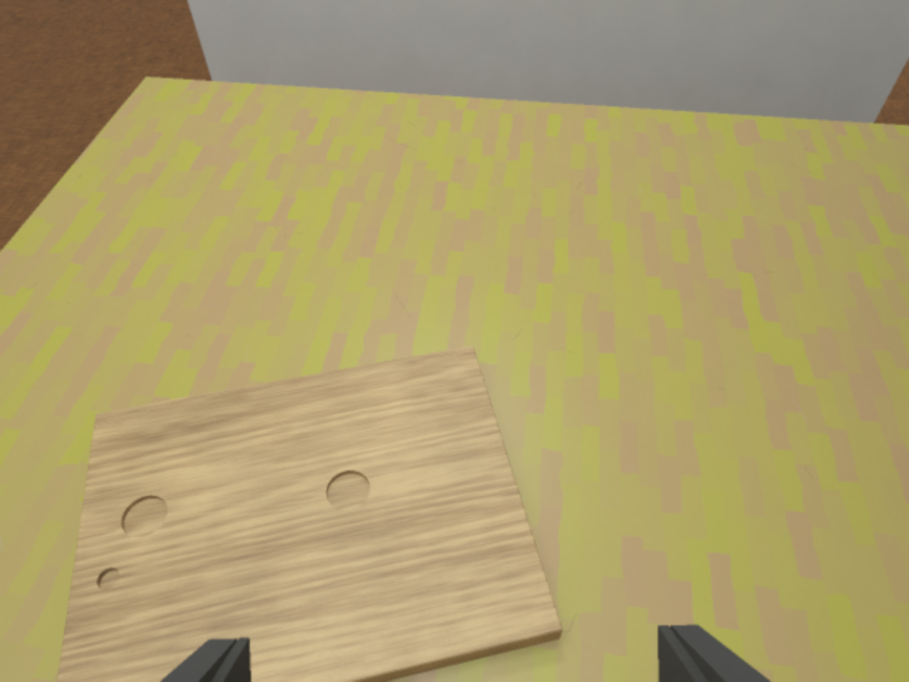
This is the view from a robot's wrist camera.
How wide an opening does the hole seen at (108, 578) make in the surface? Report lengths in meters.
0.01 metres
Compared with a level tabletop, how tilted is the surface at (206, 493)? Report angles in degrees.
0 degrees
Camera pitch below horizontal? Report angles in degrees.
50 degrees
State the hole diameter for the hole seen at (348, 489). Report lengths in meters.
0.02 metres
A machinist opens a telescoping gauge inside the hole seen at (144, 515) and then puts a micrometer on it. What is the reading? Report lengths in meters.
0.02 metres
